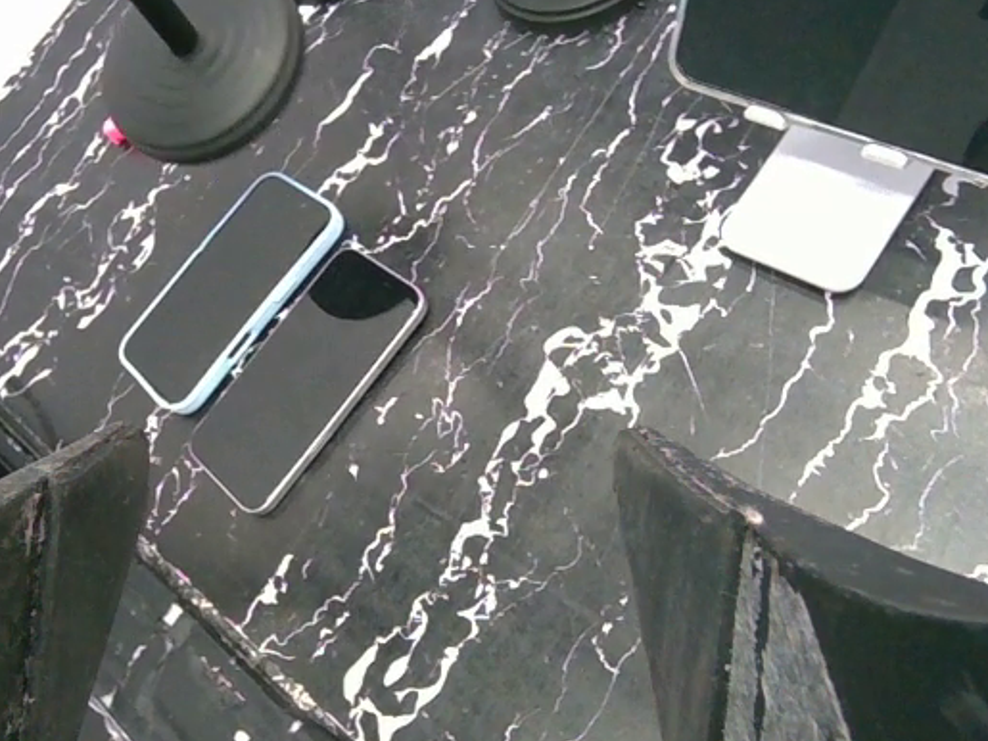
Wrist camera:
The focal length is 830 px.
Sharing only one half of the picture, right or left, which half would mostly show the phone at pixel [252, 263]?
left
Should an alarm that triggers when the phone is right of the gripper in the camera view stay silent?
yes
